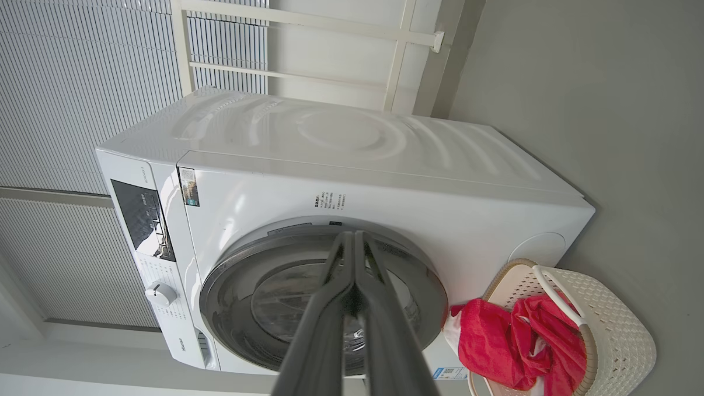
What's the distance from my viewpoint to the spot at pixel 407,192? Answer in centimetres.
Its depth is about 44.2 cm.
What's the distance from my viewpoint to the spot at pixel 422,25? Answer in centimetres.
Its depth is about 111.9 cm.
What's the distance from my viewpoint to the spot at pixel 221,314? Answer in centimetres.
Its depth is about 53.3 cm.
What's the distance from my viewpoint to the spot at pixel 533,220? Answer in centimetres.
Its depth is about 47.4 cm.
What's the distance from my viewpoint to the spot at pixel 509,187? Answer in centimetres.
Its depth is about 48.4 cm.
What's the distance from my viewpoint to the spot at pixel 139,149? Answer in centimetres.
Its depth is about 42.6 cm.
